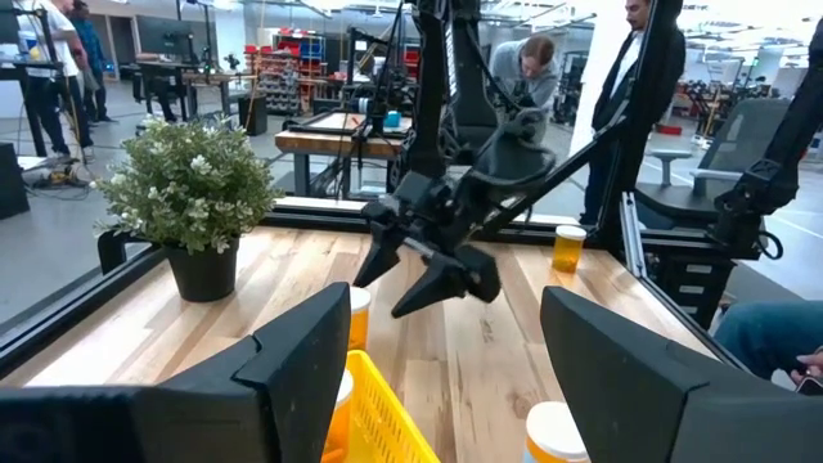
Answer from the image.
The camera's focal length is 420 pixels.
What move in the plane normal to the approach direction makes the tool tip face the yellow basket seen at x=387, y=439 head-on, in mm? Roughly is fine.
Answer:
30 to the left and 187 down
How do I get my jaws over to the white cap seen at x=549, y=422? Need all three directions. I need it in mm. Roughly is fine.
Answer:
81 to the right, 160 down and 124 forward
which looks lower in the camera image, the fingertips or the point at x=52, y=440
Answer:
the point at x=52, y=440
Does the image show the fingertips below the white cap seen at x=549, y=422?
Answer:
no
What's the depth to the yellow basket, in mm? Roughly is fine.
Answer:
302
